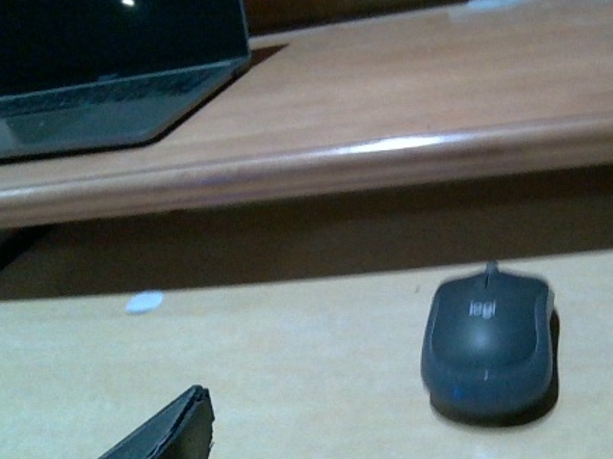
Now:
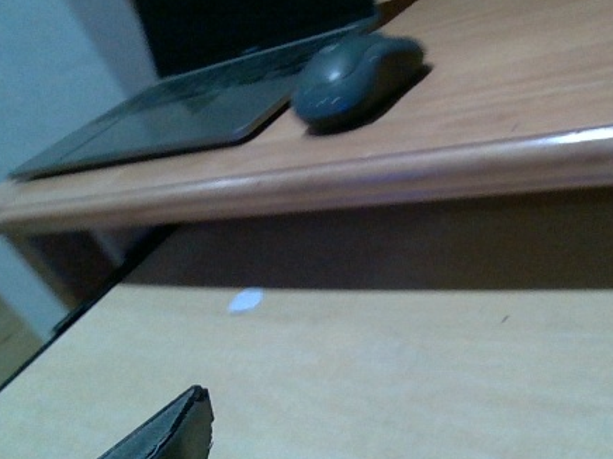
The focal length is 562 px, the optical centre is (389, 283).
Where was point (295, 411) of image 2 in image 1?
[238, 381]
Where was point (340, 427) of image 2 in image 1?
[290, 385]
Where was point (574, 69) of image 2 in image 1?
[455, 95]
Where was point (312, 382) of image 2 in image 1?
[247, 356]
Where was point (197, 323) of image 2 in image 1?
[89, 327]
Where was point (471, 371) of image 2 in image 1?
[400, 326]
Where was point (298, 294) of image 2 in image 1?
[205, 290]
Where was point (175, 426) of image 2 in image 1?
on the gripper
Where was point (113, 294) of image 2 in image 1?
out of view
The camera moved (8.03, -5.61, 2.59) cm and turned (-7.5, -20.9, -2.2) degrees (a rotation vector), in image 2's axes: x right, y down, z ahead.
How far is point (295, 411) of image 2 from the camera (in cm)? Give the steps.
Match in image 1: (238, 381)
Lens distortion: small
With the camera's turn undone = (238, 381) rotated by (7.5, 20.9, 2.2) degrees = (445, 302)
Parallax in x = 445 - 295 = 150 px
Pixels from centre = 445 - 389 = 56 px
Depth = (focal length · move right - pixels from centre · move ahead) / parallax = (562 · 8.03 - 56 · 2.59) / 150 = (4512.86 - 145.04) / 150 = 4367.82 / 150 = 29.1 cm
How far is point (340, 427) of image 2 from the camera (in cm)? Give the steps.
Match in image 1: (290, 385)
Lens distortion: small
With the camera's turn undone = (290, 385) rotated by (7.5, 20.9, 2.2) degrees = (495, 310)
Parallax in x = 495 - 340 = 155 px
Pixels from centre = 495 - 389 = 106 px
Depth = (focal length · move right - pixels from centre · move ahead) / parallax = (562 · 8.03 - 106 · 2.59) / 155 = (4512.86 - 274.54) / 155 = 4238.32 / 155 = 27.3 cm
